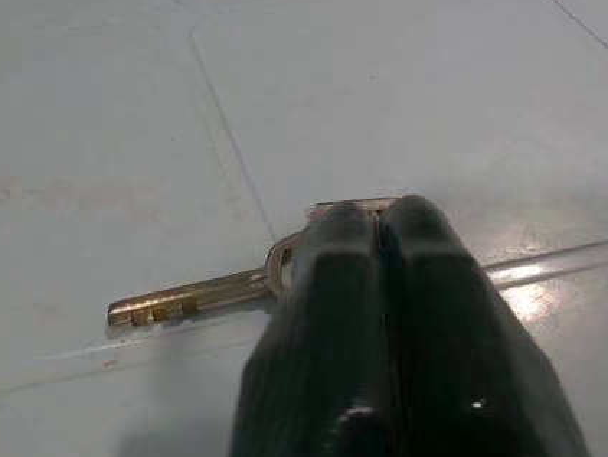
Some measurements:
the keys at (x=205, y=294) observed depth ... 12 cm
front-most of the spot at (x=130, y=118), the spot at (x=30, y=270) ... the spot at (x=30, y=270)
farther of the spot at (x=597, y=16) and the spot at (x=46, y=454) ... the spot at (x=597, y=16)
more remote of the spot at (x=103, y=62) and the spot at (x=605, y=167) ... the spot at (x=103, y=62)
